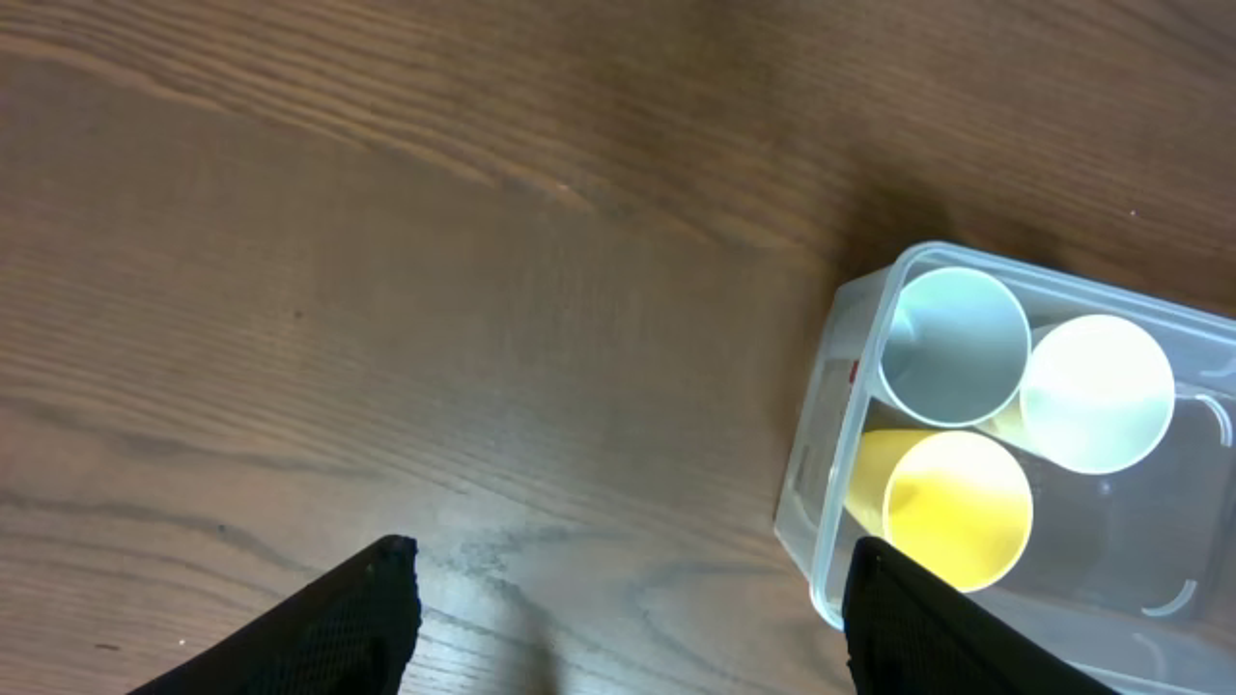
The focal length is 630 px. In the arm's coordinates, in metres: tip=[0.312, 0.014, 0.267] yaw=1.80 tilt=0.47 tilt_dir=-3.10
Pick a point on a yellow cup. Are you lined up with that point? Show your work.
Yellow cup: at (937, 499)
Going straight down, the gripper lands at: (577, 407)
Gap right in the image ≈ 0.187 m
Gap up in the image ≈ -0.043 m
Image right, in the arm's axes = (cos(yaw), sin(yaw)) = (cos(1.80), sin(1.80)) = (-0.227, 0.974)
Image up, in the arm's axes = (-sin(yaw), cos(yaw)) = (-0.974, -0.227)
Move = gap right × image right + gap up × image up = 0.187 × (-0.227, 0.974) + (-0.043) × (-0.974, -0.227) = (-0.001, 0.192) m
New position = tip + move = (0.312, 0.014) + (-0.001, 0.192) = (0.311, 0.206) m
Length of the move = √((-0.001)² + 0.192²) = 0.192 m
Lined up (within 0.02 m)? 0.192 ≥ 0.02, so no
